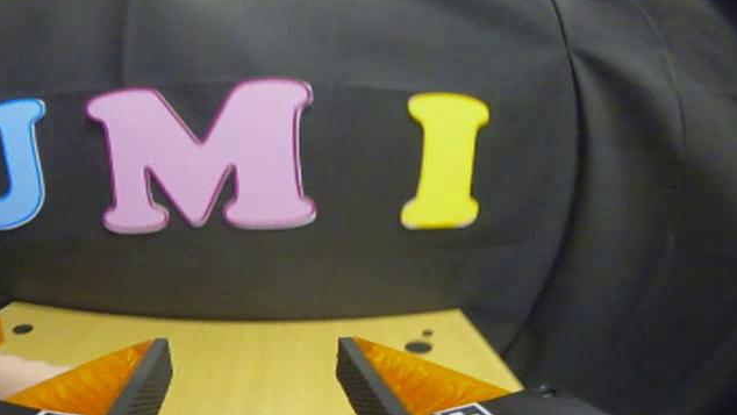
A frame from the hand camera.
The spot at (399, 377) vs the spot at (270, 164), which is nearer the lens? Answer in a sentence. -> In the depth comparison of the spot at (399, 377) and the spot at (270, 164), the closer one is the spot at (399, 377).
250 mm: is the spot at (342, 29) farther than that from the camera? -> Yes
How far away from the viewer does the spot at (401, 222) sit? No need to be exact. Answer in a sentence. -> The spot at (401, 222) appears at a camera distance of 664 mm.
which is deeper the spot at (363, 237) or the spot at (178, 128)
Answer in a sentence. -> For the spot at (363, 237) versus the spot at (178, 128), the deeper object is the spot at (363, 237).
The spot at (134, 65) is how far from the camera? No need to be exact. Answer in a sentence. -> The estimated depth of the spot at (134, 65) from the camera is 417 mm.
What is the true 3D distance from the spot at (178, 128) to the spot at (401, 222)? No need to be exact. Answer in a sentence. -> The actual distance between the spot at (178, 128) and the spot at (401, 222) is close to 435 mm.
